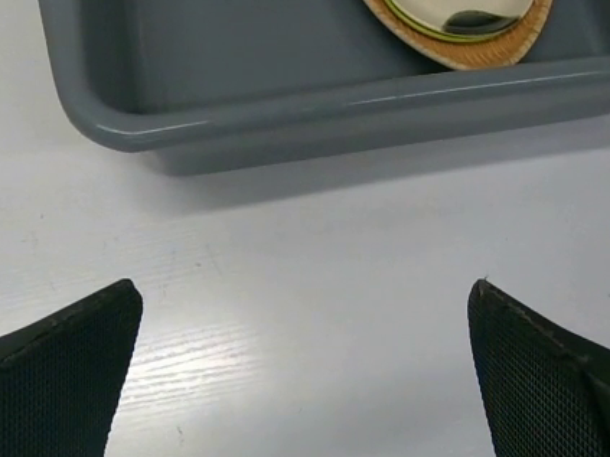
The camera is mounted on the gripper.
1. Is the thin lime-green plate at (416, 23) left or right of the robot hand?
Right
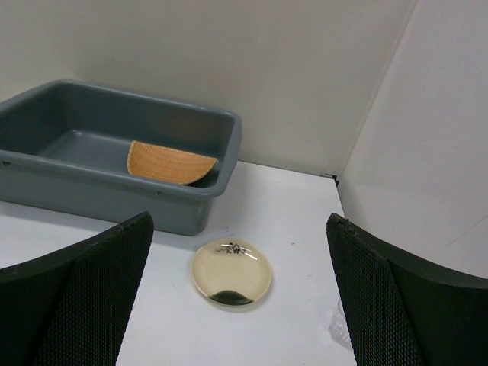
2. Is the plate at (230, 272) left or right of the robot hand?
Left
